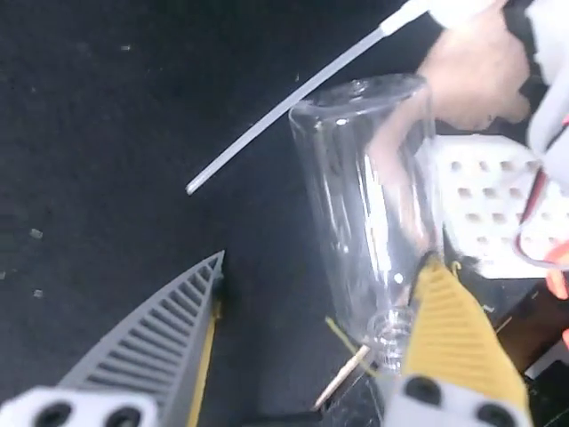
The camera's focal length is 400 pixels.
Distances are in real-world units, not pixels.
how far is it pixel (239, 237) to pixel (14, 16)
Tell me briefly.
11.1 cm
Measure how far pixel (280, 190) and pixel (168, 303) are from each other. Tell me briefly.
Somewhere around 7.1 cm.
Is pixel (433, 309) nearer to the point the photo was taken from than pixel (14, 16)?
Yes.
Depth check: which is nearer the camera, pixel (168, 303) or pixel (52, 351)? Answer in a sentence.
I'd say pixel (168, 303).
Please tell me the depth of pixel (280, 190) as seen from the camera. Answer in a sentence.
Pixel (280, 190) sits about 16.1 cm away.
